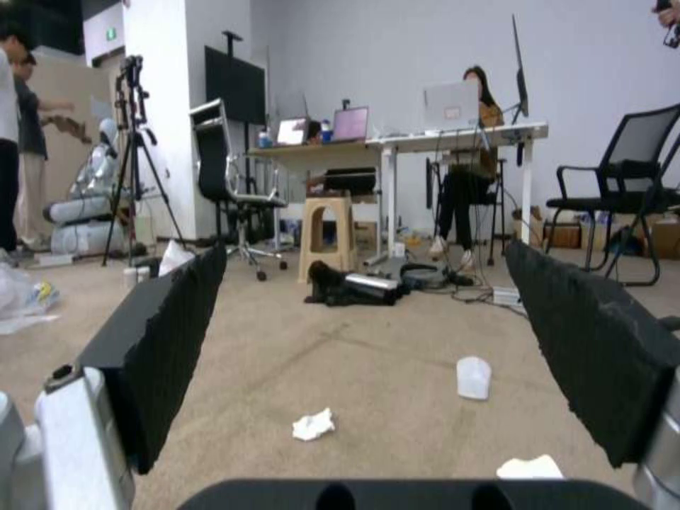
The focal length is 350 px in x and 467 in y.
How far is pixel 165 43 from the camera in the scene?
399.3 cm

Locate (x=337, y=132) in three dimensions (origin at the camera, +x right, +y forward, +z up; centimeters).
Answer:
(-2.8, 283.7, 75.5)

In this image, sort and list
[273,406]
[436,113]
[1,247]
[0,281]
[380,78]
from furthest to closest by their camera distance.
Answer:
[380,78] → [1,247] → [436,113] → [0,281] → [273,406]

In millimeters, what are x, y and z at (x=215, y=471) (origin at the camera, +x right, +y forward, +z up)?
(-280, 769, -363)

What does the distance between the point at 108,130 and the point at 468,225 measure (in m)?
3.580

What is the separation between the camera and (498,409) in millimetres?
969

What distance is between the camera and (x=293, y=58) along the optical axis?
17.995 ft

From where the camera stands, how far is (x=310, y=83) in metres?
5.359

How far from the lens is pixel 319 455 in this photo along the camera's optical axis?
811 millimetres

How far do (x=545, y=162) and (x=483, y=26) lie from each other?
1.387 metres

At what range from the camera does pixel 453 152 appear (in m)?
2.751

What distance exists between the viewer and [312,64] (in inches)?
209.29

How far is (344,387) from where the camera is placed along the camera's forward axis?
3.582ft

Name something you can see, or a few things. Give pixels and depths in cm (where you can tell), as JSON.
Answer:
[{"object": "crumpled tissue", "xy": [313, 426], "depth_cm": 89.1}, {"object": "white cup", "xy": [472, 378]}, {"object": "white paper sheet", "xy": [530, 468]}]

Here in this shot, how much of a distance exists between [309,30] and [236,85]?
65.05 inches

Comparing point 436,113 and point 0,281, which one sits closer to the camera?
point 0,281

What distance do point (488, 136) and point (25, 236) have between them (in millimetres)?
4685

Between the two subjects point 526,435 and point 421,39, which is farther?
point 421,39
